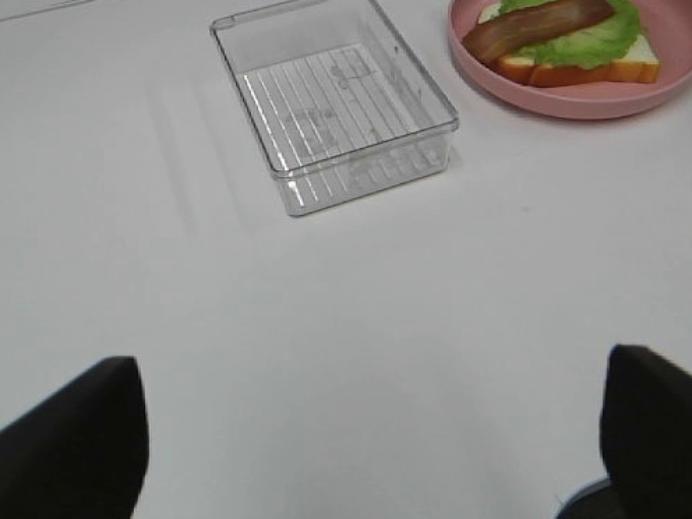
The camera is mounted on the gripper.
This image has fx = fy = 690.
What's the camera depth reading for pixel (237, 324)? Measure in m. Answer: The distance between the lens and pixel (237, 324) is 0.426 m.
I need to know if pixel (463, 345) is closer than 0.9 m to the camera. Answer: Yes.
Range to pixel (78, 60)? Measure in m. Answer: The photo places pixel (78, 60) at a depth of 0.600 m.
Going by depth from the camera, is pixel (674, 350) the nearer one relative to pixel (328, 35)? Answer: Yes.
Say the depth of pixel (646, 130). Measure in m. Answer: The camera sees pixel (646, 130) at a depth of 0.507 m.
Are the camera and pixel (399, 502) more than 0.7 m apart? Answer: No.
